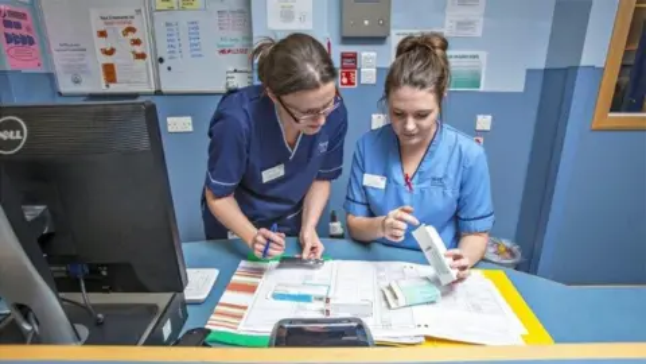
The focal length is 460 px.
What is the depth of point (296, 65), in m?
1.025
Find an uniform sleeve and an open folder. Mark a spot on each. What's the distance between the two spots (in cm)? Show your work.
Uniform sleeve: at (226, 153), depth ≈ 112.9 cm
Open folder: at (252, 289), depth ≈ 99.9 cm
Gap in the image plane ≈ 31.2 cm
Depth gap = 112.9 - 99.9 = 13.0 cm
Distance = sqrt(gap in the image plane^2 + depth gap^2) = sqrt(31.2^2 + 13.0^2) = 33.8 cm
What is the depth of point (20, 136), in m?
0.666
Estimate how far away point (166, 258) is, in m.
0.787
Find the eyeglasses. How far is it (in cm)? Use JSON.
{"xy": [311, 113], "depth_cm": 110.1}
